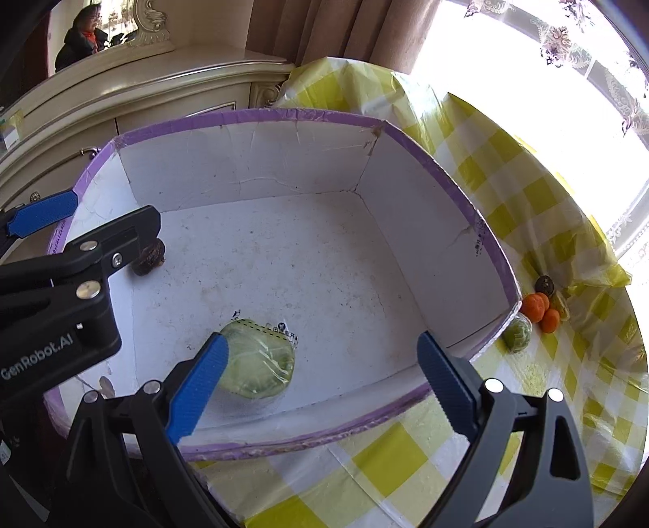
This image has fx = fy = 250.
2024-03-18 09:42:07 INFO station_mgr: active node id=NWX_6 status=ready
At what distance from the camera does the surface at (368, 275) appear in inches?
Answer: 10.6
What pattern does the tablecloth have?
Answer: It has a yellow and white checkered pattern.
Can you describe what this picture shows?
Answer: A robot gripper with blue pads reaches over a white, purple-edged box holding a green item in clear wrapping and a small dark brown object, with more small produce beside it on a covered table.
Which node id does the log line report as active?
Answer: NWX_6
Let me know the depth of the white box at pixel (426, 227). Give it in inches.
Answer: 9.6
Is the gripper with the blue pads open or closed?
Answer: It is open.
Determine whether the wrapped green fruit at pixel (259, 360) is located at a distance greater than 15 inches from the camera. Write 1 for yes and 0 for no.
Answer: 0
